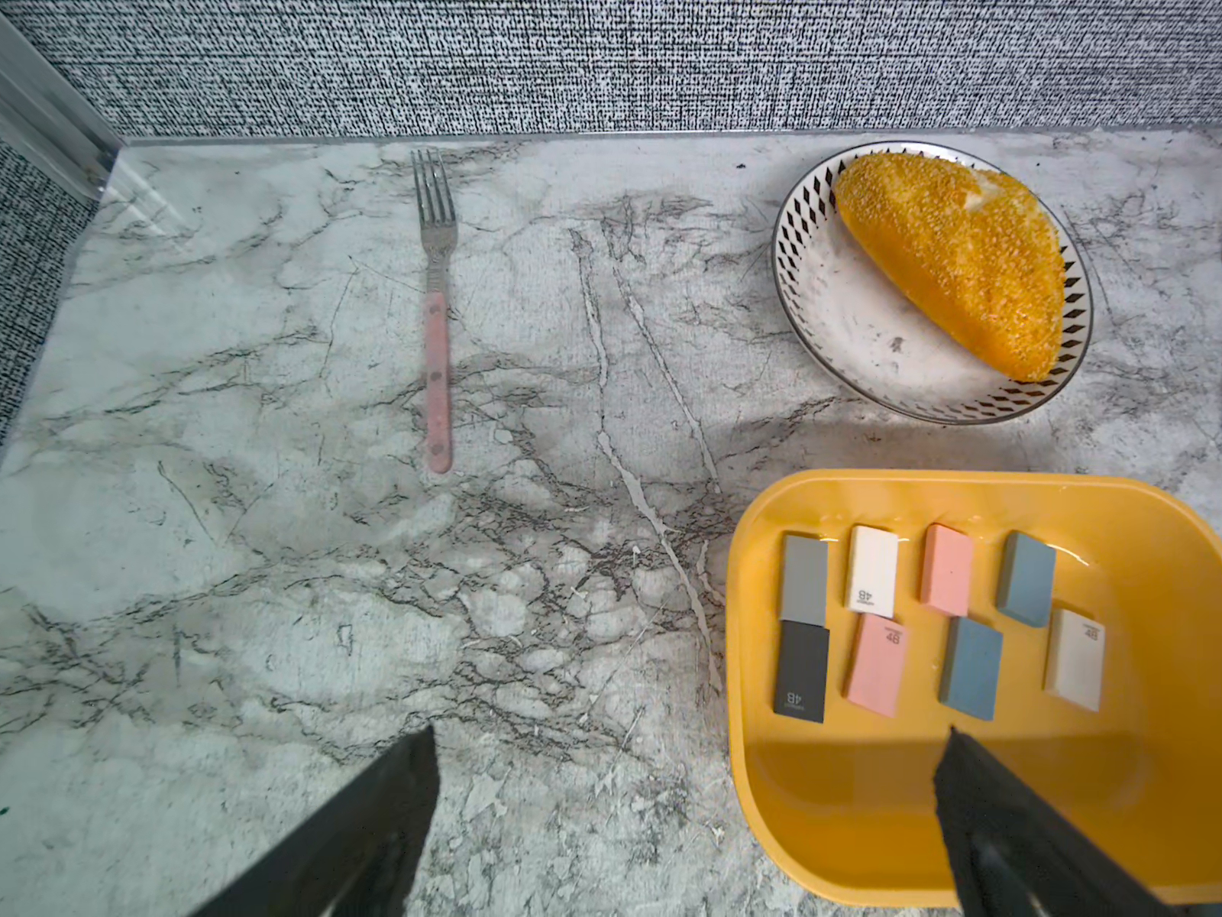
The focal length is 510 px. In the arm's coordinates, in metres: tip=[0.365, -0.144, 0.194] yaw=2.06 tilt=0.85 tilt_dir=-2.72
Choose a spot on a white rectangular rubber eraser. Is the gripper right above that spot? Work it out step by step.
White rectangular rubber eraser: pixel (875, 545)
Going straight down, the gripper lands at: (651, 711)
Offset right in the image: about 0.122 m
Offset up in the image: about 0.079 m
Image right, in the arm's axes = (cos(yaw), sin(yaw)) = (cos(2.06), sin(2.06)) = (-0.470, 0.883)
Image up, in the arm's axes = (-sin(yaw), cos(yaw)) = (-0.883, -0.470)
Move = offset right * image right + offset up * image up = 0.122 * (-0.470, 0.883) + 0.079 * (-0.883, -0.470) = (-0.127, 0.071) m
Goal = tip + move = (0.365, -0.144) + (-0.127, 0.071) = (0.238, -0.073) m
Length of the move = sqrt((-0.127)^2 + 0.071^2) = 0.145 m
Lined up (within 0.02 m)? 0.145 >= 0.02, so no
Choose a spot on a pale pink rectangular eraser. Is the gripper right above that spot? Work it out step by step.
Pale pink rectangular eraser: pixel (946, 545)
Going straight down, the gripper lands at: (651, 711)
Offset right in the image: about 0.162 m
Offset up in the image: about 0.079 m
Image right, in the arm's axes = (cos(yaw), sin(yaw)) = (cos(2.06), sin(2.06)) = (-0.470, 0.883)
Image up, in the arm's axes = (-sin(yaw), cos(yaw)) = (-0.883, -0.470)
Move = offset right * image right + offset up * image up = 0.162 * (-0.470, 0.883) + 0.079 * (-0.883, -0.470) = (-0.146, 0.106) m
Goal = tip + move = (0.365, -0.144) + (-0.146, 0.106) = (0.219, -0.038) m
Length of the move = sqrt((-0.146)^2 + 0.106^2) = 0.180 m
Lined up (within 0.02 m)? 0.180 >= 0.02, so no
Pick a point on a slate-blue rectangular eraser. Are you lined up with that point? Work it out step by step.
Slate-blue rectangular eraser: pixel (1028, 565)
Going straight down, the gripper lands at: (651, 711)
Offset right in the image: about 0.208 m
Offset up in the image: about 0.069 m
Image right, in the arm's axes = (cos(yaw), sin(yaw)) = (cos(2.06), sin(2.06)) = (-0.470, 0.883)
Image up, in the arm's axes = (-sin(yaw), cos(yaw)) = (-0.883, -0.470)
Move = offset right * image right + offset up * image up = 0.208 * (-0.470, 0.883) + 0.069 * (-0.883, -0.470) = (-0.159, 0.151) m
Goal = tip + move = (0.365, -0.144) + (-0.159, 0.151) = (0.206, 0.007) m
Length of the move = sqrt((-0.159)^2 + 0.151^2) = 0.219 m
Lined up (within 0.02 m)? 0.219 >= 0.02, so no
